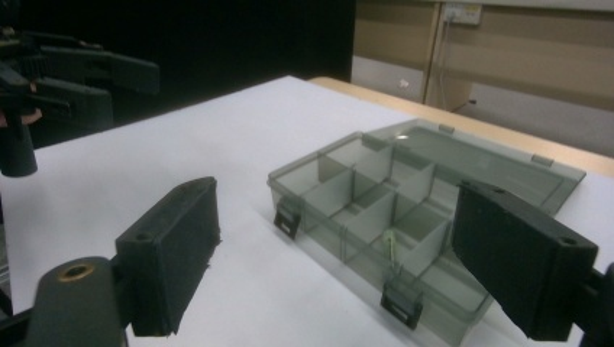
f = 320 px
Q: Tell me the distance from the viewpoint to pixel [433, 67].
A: 173.0 centimeters
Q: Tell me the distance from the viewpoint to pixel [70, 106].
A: 19.2 centimeters
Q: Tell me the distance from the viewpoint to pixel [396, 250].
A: 26.3 centimeters
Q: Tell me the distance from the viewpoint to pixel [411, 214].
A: 25.9 centimeters
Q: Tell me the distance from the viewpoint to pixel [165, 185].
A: 35.5 centimeters
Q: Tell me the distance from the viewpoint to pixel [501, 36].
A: 142.3 centimeters
